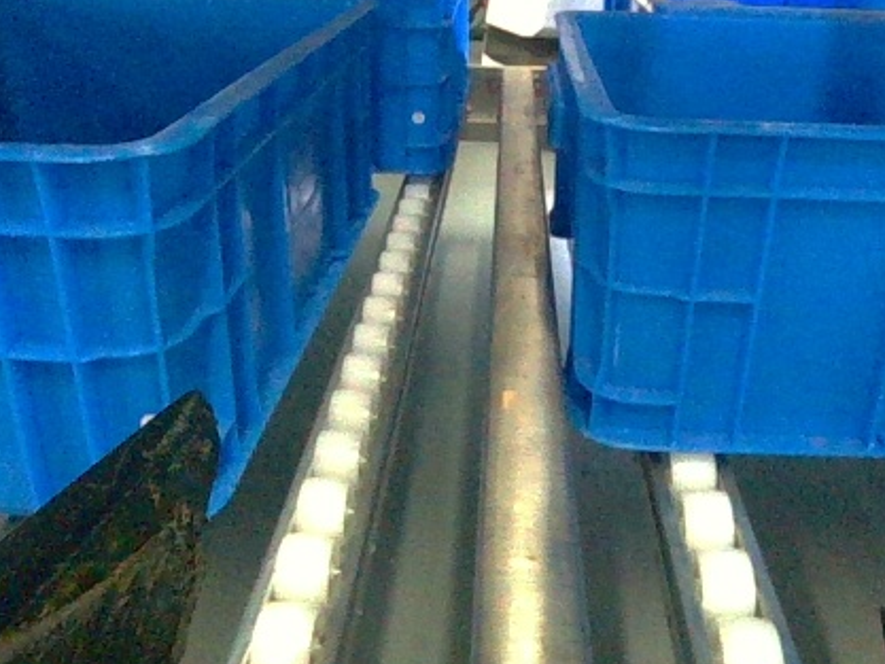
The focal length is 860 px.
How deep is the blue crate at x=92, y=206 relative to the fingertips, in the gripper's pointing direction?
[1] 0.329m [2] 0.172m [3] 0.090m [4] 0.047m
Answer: [2]
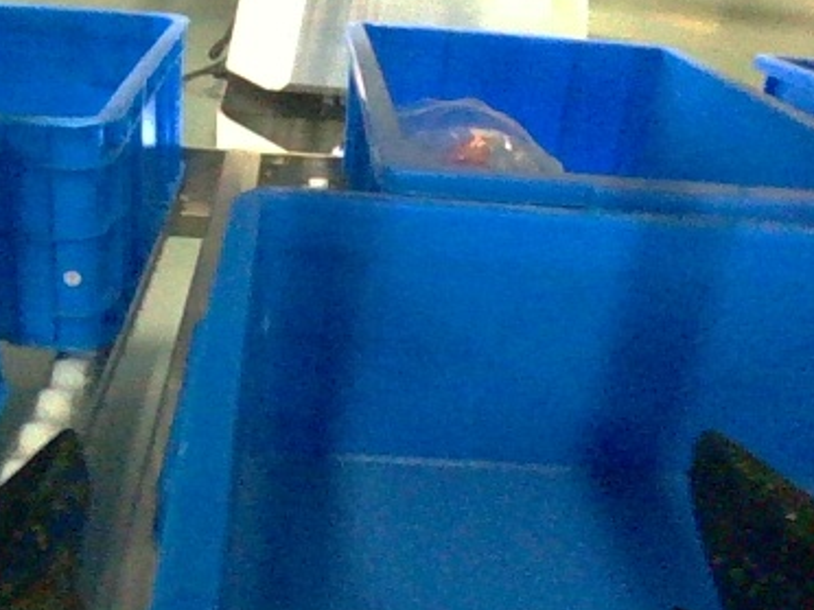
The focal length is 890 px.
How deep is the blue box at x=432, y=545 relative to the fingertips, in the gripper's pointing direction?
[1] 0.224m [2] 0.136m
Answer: [1]
